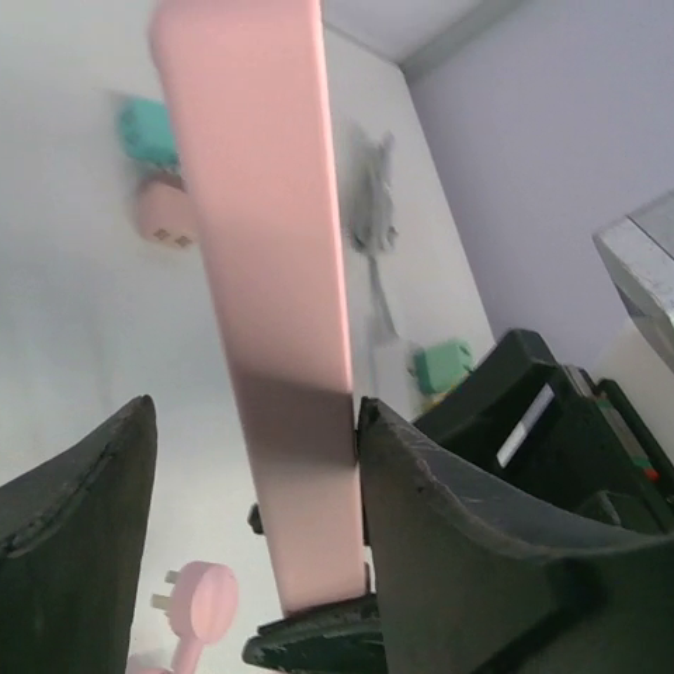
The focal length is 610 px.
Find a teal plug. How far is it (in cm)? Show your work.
Pixel: (146, 129)
Endpoints: (148, 100), (148, 163)
Size in the image = 163 - 100 = 63 px
True size ≈ 4.7 cm
Depth = focal length * true size / size in the image = 610 * 4.7 / 63 = 45.5 cm
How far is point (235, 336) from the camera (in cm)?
13.2
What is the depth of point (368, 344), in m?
0.579
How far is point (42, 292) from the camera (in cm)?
35.9
